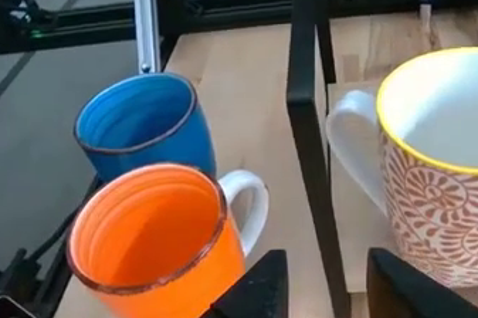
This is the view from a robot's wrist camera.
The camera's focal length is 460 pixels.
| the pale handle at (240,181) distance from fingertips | 18.3 centimetres |
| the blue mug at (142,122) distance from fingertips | 29.1 centimetres |
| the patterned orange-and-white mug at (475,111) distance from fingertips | 15.3 centimetres |
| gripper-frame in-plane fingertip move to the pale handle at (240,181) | left by 4.0 centimetres, down by 3.9 centimetres |
